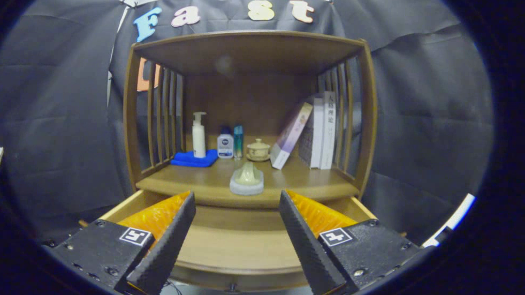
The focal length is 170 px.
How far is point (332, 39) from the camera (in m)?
0.284
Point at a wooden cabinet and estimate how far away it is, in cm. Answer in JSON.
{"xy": [249, 45], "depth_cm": 36.0}
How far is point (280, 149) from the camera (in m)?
0.519
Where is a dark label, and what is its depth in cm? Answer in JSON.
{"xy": [225, 145], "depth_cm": 62.5}
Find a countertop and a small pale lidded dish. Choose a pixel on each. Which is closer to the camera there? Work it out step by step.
Countertop: at (213, 180), depth: about 41.9 cm
Small pale lidded dish: at (246, 179), depth: about 34.3 cm
Compare the depths: 34.3 < 41.9
Closer to the camera: small pale lidded dish
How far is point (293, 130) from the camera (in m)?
0.489
